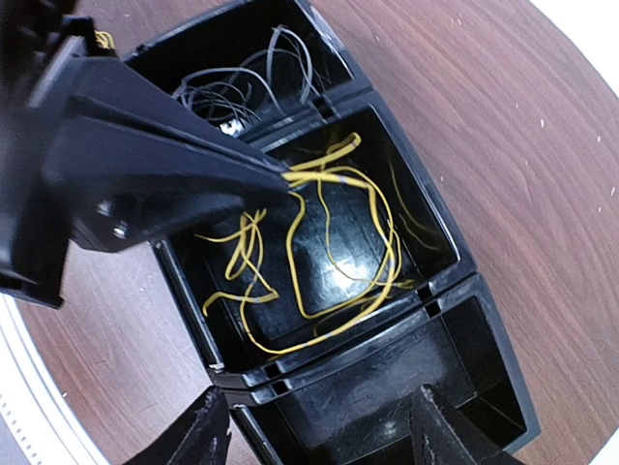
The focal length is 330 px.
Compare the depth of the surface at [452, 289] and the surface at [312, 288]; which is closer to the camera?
the surface at [452, 289]
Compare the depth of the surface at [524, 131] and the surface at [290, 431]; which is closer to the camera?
the surface at [290, 431]
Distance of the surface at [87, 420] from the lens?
0.225 meters
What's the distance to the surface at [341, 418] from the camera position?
0.224 meters
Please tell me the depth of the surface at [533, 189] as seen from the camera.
0.249 meters
